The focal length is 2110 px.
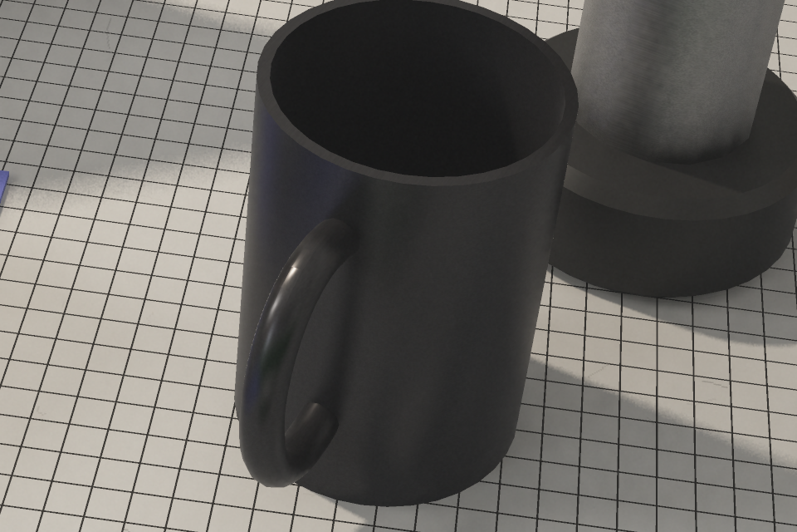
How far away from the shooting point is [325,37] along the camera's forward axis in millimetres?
496

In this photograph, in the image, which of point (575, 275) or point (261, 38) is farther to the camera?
point (261, 38)

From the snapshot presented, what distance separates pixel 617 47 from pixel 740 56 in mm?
32

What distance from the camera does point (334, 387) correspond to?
489 mm

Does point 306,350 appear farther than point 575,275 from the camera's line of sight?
No

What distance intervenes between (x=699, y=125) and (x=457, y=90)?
3.19 inches

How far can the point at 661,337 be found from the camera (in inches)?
22.35

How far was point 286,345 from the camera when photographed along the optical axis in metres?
0.442

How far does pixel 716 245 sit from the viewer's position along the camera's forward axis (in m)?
0.565

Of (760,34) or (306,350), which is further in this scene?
(760,34)

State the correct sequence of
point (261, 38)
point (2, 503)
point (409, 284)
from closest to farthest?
1. point (409, 284)
2. point (2, 503)
3. point (261, 38)

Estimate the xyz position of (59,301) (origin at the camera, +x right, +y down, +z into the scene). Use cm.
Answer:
(-8.9, 0.9, 55.5)

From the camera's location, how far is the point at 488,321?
1.575ft

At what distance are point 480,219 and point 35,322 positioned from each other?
0.147 m

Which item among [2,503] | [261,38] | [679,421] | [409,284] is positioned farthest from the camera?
[261,38]

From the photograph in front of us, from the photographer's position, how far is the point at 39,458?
512 millimetres

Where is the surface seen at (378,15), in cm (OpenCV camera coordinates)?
(-0.5, -5.9, 50.0)

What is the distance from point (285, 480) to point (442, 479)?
5.2 cm

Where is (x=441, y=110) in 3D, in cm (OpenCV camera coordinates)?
(1.0, -3.8, 51.8)

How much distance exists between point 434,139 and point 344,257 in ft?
0.264

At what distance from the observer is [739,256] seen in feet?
1.878

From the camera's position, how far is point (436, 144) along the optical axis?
1.723 feet

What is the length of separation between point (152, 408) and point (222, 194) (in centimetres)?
8.7
